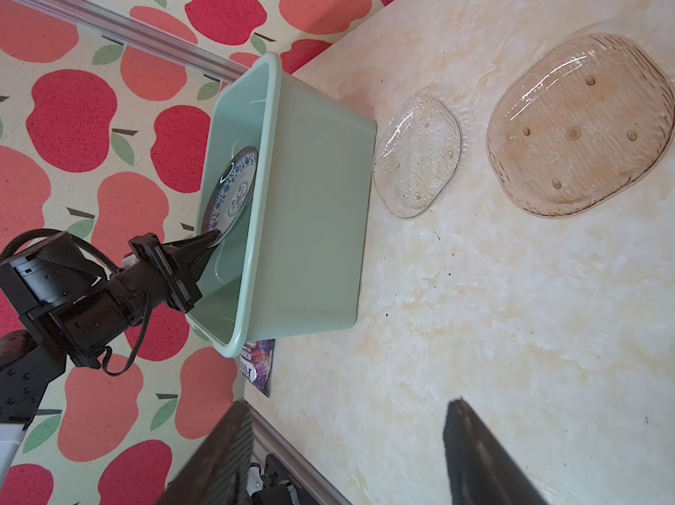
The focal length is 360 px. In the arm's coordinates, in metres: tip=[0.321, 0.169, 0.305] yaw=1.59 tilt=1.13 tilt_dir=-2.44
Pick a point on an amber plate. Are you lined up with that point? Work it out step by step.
Amber plate: pixel (580, 127)
Spot straight below the gripper: (661, 365)
Error right in the picture: about -0.017 m
Error up in the picture: about 0.191 m
Picture right, in the arm's axes = (cos(yaw), sin(yaw)) = (cos(1.59), sin(1.59)) = (-0.019, 1.000)
Picture up, in the arm's axes = (-sin(yaw), cos(yaw)) = (-1.000, -0.019)
Move = error right * picture right + error up * picture up = -0.017 * (-0.019, 1.000) + 0.191 * (-1.000, -0.019) = (-0.191, -0.021) m
Target = tip + move = (0.321, 0.169) + (-0.191, -0.021) = (0.130, 0.148) m
Distance to move = sqrt((-0.191)^2 + (-0.021)^2) = 0.192 m
Lined up (within 0.02 m)? 0.192 >= 0.02, so no
